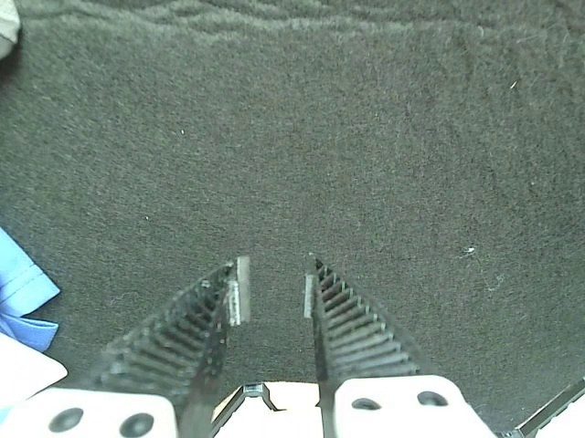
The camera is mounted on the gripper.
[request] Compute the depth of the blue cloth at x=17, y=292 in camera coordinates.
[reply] Approximately 20.0 cm.
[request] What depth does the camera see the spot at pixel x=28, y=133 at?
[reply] Roughly 17.9 cm from the viewpoint.
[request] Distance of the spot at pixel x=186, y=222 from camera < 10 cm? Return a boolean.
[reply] false
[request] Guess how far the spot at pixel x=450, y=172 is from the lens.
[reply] Depth: 19.4 cm.
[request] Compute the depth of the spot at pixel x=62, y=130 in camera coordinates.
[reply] Its depth is about 17.9 cm.
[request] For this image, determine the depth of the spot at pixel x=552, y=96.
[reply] Its depth is about 17.8 cm.
